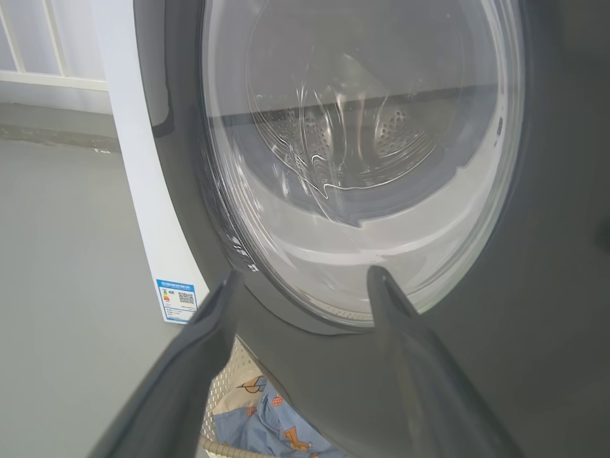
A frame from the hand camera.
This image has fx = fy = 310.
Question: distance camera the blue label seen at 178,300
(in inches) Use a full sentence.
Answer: Seen from the camera, the blue label seen at 178,300 lies at a depth of 21.7 in.

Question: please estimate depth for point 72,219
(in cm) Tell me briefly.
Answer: Point 72,219 appears at a camera distance of 82.9 cm.

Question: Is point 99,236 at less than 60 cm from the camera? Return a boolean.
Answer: False

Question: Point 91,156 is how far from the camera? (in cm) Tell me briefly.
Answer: Point 91,156 has a depth from the camera of 110.9 cm.

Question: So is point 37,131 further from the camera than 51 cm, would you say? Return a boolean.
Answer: True

